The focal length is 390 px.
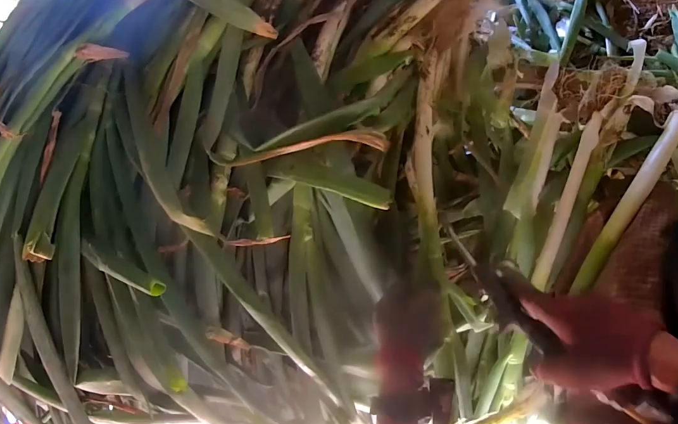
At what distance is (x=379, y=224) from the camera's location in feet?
1.781

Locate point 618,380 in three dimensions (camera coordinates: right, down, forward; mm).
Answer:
(220, 134, 230)

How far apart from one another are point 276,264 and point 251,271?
1.69 inches

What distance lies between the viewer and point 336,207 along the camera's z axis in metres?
0.476

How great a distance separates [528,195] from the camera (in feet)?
1.634

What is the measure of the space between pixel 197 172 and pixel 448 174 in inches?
14.23

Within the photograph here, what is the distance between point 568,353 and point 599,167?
28.8cm

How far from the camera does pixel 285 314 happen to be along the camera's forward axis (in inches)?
19.62

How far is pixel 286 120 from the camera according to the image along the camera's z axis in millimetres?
555

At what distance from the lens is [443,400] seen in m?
0.377

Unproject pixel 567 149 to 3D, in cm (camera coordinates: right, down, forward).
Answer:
(32.3, -10.2, 49.0)

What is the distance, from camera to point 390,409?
0.364 metres

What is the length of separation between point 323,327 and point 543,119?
16.38 inches

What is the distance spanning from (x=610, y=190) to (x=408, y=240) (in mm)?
304

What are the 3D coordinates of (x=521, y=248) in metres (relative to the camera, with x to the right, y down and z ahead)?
(0.252, 0.047, 0.493)

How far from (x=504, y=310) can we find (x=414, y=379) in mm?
123

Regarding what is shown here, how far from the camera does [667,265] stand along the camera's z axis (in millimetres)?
310

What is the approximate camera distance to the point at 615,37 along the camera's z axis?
0.686 m
